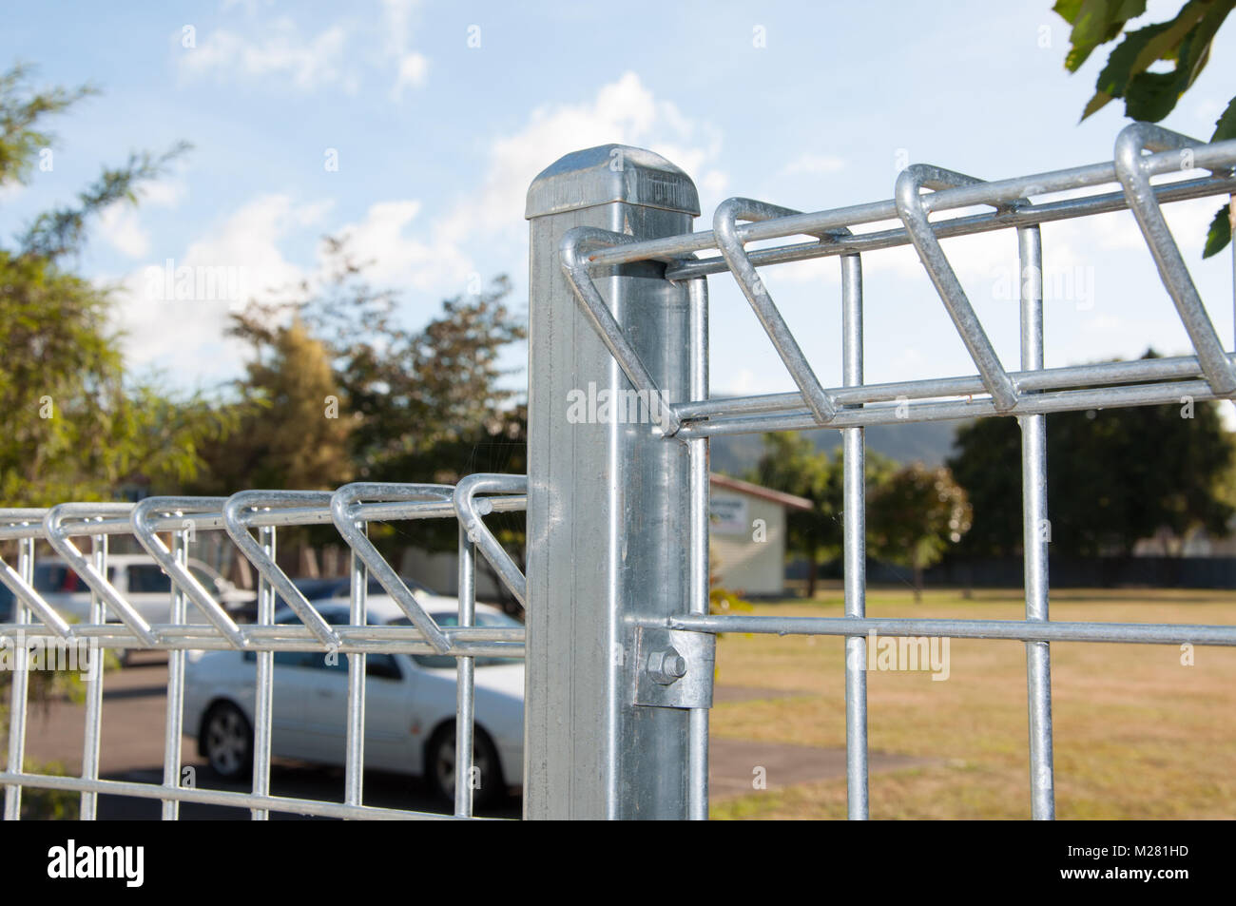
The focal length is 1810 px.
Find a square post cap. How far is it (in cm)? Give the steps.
Position in the image: (610, 182)
Edges: (528, 188), (692, 182)
Span in pixels = sqrt((692 - 528)^2 + (188 - 182)^2) = 164 px
True span: about 7.2 cm
Distance = focal length * true span / span in pixels = 1810 * 7.2 / 164 = 79.5 cm
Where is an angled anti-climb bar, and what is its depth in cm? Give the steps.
Position in the image: (950, 277)
Edges: (910, 168), (1004, 411)
Span in pixels = sqrt((1004 - 910)^2 + (411 - 168)^2) = 261 px
True span: about 10.4 cm
Distance = focal length * true span / span in pixels = 1810 * 10.4 / 261 = 72.1 cm
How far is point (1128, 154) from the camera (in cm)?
70.6
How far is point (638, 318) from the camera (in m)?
0.785
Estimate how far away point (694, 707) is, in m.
0.779
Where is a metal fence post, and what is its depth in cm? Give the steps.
Position in the image: (604, 501)
Edges: (598, 818), (608, 144)
Span in pixels = sqrt((608 - 598)^2 + (818 - 144)^2) = 674 px
True span: about 29.1 cm
Distance = focal length * true span / span in pixels = 1810 * 29.1 / 674 = 78.1 cm
